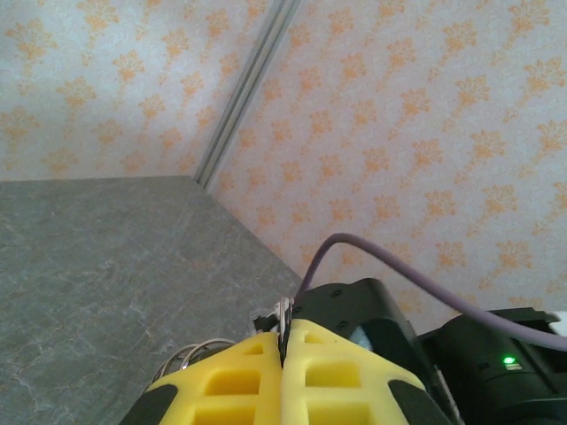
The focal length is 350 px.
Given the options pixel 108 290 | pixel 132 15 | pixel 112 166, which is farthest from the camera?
pixel 112 166

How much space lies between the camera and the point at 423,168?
632 millimetres

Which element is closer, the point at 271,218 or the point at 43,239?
the point at 43,239

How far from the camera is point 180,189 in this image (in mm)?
786

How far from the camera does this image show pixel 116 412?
349 mm

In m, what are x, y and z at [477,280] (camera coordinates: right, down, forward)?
(0.346, 0.117, 0.604)

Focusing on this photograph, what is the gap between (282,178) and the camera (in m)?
0.789

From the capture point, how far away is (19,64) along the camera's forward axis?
1.515 feet

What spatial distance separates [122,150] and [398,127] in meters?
0.527

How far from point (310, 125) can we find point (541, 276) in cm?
49.4

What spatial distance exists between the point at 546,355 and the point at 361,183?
1.709ft

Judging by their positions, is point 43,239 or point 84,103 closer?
point 43,239

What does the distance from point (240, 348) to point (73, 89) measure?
23.36 inches

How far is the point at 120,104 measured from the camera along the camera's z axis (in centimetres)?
60.8

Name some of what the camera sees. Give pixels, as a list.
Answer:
- keyring [184, 359]

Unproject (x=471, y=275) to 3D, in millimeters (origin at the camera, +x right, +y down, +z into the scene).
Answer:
(338, 110, 607)

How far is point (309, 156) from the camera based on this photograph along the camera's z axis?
29.43 inches

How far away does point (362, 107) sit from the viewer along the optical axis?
67.7cm
